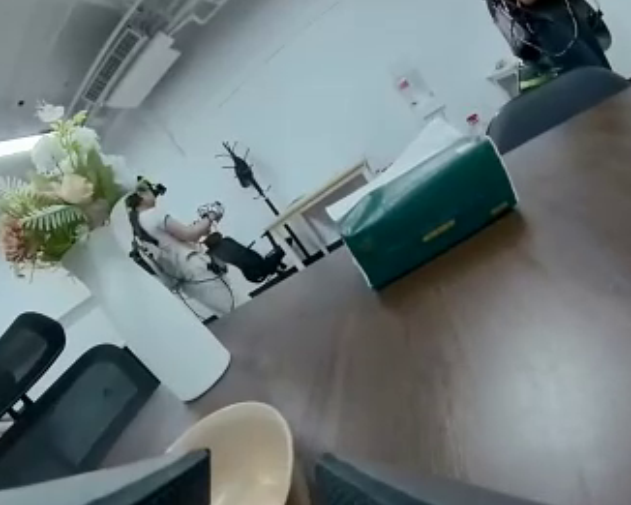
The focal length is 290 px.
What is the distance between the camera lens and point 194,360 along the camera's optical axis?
0.302 metres

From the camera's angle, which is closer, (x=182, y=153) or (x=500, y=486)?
(x=500, y=486)

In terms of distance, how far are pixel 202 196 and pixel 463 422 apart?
360.8 cm

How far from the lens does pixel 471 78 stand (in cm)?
247.8

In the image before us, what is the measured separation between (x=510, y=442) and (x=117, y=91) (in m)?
3.453

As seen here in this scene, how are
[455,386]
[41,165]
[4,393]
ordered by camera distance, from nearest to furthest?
[455,386] < [41,165] < [4,393]

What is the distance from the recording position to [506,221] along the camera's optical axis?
0.250 m

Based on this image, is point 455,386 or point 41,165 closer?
point 455,386

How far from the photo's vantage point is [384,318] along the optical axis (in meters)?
0.236

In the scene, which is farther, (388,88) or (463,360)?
(388,88)

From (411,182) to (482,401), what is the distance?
189mm

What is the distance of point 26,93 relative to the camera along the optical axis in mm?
1914

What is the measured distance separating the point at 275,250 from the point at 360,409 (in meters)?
2.977

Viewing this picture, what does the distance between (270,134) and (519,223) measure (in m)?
3.083

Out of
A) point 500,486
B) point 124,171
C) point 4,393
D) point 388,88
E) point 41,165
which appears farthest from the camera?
point 388,88

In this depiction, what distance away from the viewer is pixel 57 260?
25.3 cm

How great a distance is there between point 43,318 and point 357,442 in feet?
2.330

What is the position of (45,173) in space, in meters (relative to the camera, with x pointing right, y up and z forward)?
(-0.282, 0.101, 0.238)

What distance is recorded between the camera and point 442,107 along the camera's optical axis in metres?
2.615

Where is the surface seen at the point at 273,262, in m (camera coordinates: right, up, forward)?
(-0.437, -0.098, 3.099)

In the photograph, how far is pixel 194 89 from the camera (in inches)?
116.31

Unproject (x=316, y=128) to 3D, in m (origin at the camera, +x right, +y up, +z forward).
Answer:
(0.032, 1.231, 2.905)

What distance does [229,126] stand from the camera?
119.63 inches
